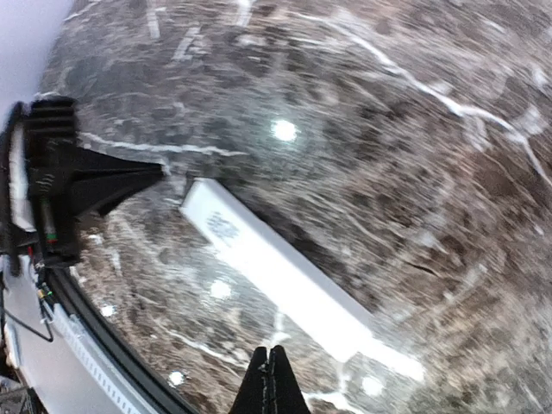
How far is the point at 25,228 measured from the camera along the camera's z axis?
0.140 metres

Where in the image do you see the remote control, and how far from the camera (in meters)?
(276, 267), 0.174 meters

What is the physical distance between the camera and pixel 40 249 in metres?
0.140

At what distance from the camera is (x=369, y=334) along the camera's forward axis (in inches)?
5.92

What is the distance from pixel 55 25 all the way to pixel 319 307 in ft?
2.240

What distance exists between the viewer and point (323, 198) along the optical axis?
0.190 m

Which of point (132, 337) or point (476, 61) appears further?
point (132, 337)

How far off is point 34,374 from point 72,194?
679 millimetres

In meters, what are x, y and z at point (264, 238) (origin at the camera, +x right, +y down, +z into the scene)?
(-0.002, 0.019, 0.181)

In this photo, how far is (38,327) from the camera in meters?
0.420

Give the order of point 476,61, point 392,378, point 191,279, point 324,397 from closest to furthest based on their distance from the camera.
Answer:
point 476,61
point 392,378
point 324,397
point 191,279

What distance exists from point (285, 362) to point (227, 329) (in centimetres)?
15.8

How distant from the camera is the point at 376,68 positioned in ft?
0.569

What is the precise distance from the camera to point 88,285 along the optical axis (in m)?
0.319

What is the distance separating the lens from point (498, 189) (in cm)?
14.0

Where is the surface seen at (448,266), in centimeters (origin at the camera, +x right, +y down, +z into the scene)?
(10.9, 3.5, 15.4)

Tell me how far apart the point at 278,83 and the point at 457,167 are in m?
0.137

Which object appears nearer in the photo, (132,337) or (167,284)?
(167,284)
